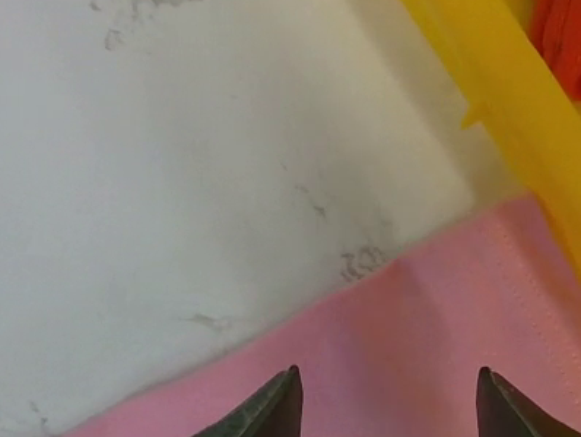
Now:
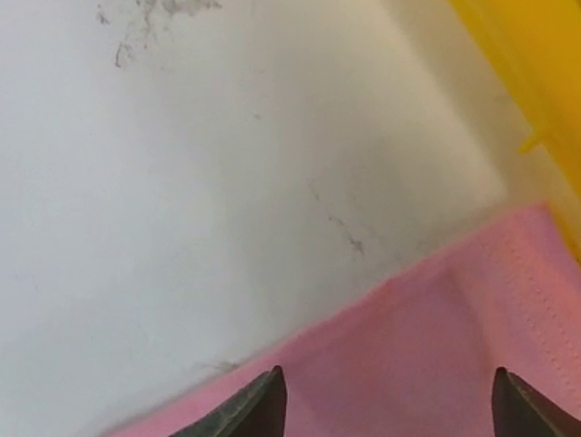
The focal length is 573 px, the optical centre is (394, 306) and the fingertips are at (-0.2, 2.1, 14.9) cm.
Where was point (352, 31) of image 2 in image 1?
[318, 24]
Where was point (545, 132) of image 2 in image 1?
[480, 107]
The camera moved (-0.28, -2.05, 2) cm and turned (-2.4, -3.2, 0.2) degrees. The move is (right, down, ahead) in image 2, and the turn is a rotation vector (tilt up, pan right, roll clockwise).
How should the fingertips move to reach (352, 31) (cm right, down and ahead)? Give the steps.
In image 1: (318, 24)
Lens distortion: small
Corrected for the turn = (318, 24) rotated by (2.4, 3.2, -0.2) degrees = (348, -4)
Parallax in y = -4 − 31 = -35 px
Pixels from centre = -4 − 306 = -310 px
Depth = (focal length × move down − pixels from centre × move ahead) ÷ parallax = (573 × (-2.05) − (-310) × 2) ÷ (-35) = (-1174.65 − (-620)) ÷ (-35) = -554.65 ÷ (-35) = 15.8 cm
Right of the camera = (x − centre x) × depth ÷ focal length = (352 − 394) × 15.8 ÷ 573 = -1.2 cm
Down from the camera = (y − centre y) × depth ÷ focal length = (31 − 306) × 15.8 ÷ 573 = -7.6 cm
From the fingertips = (right, down, depth) − fingertips = (-1.2, -7.6, 15.8) − (-0.2, 2.1, 14.9) = (-1.0, -9.7, 0.9) cm
Between the fingers? no
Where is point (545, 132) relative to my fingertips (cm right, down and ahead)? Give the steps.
In image 1: (480, 107)
Lens distortion: small
Corrected for the turn = (480, 107) rotated by (2.4, 3.2, -0.2) degrees = (514, 77)
Parallax in y = 77 − 132 = -55 px
Pixels from centre = 77 − 306 = -229 px
Depth = (focal length × move down − pixels from centre × move ahead) ÷ parallax = (573 × (-2.05) − (-229) × 2) ÷ (-55) = (-1174.65 − (-458)) ÷ (-55) = -716.65 ÷ (-55) = 13.0 cm
Right of the camera = (x − centre x) × depth ÷ focal length = (545 − 394) × 13.0 ÷ 573 = 3.4 cm
Down from the camera = (y − centre y) × depth ÷ focal length = (132 − 306) × 13.0 ÷ 573 = -3.9 cm
From the fingertips = (right, down, depth) − fingertips = (3.4, -3.9, 13.0) − (-0.2, 2.1, 14.9) = (3.6, -6.0, -1.9) cm
Between the fingers? no
